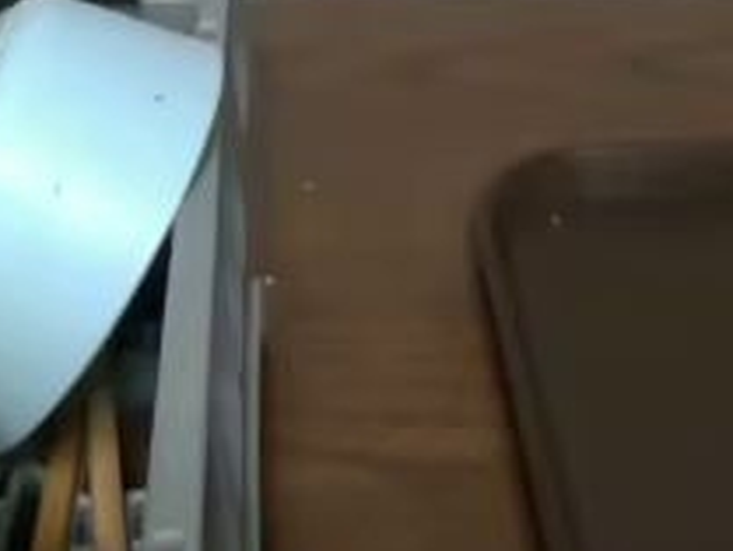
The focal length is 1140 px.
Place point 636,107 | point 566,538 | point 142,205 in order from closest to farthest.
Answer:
point 142,205 → point 566,538 → point 636,107

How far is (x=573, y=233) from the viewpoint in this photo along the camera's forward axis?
1.333 ft

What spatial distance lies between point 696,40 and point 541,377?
26.5 centimetres

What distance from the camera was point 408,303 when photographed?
15.13 inches

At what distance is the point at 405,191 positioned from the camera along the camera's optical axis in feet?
1.446

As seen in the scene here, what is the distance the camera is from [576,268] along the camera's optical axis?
1.284 feet

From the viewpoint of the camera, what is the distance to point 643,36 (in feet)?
1.792

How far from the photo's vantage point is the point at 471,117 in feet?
1.593

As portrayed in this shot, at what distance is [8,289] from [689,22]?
0.406 m

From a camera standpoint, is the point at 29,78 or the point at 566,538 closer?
the point at 29,78

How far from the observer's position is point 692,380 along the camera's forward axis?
34.5 cm

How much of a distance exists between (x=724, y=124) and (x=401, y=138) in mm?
139

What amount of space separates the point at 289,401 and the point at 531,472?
7.6cm

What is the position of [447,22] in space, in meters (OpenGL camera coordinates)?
(0.041, 0.127, -0.561)

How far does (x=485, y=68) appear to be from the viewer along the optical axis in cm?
52.2

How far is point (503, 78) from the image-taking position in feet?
1.679

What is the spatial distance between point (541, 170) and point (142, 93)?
0.203 meters

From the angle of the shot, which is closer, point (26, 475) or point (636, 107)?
point (26, 475)

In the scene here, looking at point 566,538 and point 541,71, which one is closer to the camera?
point 566,538

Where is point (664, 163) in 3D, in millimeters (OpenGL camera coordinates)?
(116, 44, -432)

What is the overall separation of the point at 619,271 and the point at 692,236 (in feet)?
0.120

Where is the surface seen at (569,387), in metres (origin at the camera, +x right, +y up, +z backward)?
(0.062, -0.033, -0.346)

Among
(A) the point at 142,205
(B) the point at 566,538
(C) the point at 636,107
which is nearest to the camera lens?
(A) the point at 142,205
